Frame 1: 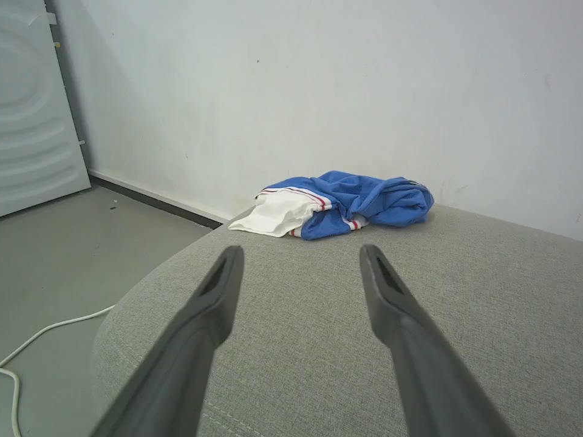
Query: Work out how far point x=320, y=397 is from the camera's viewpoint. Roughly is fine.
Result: 23 cm
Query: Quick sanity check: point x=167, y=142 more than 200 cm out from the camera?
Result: no
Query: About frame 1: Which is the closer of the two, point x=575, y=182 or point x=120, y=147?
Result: point x=575, y=182
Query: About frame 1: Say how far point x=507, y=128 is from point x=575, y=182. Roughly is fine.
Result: 17 cm
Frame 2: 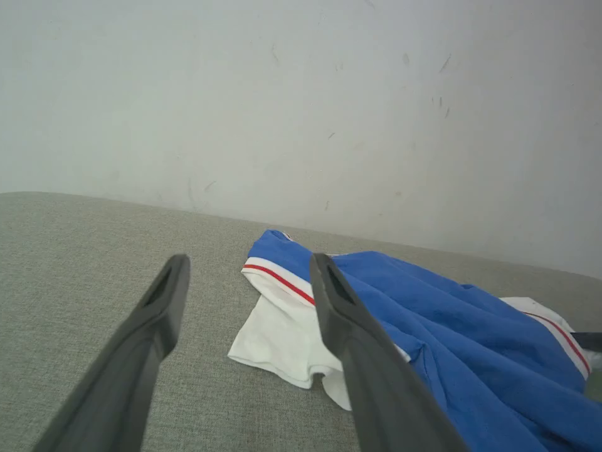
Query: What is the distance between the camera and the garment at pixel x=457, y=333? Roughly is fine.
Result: 27 cm
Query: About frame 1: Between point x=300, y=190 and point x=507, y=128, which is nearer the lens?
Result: point x=300, y=190
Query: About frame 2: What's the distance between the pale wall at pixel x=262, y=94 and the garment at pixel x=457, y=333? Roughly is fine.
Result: 44 cm
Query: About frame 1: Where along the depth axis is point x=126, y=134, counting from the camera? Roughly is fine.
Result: 127 cm
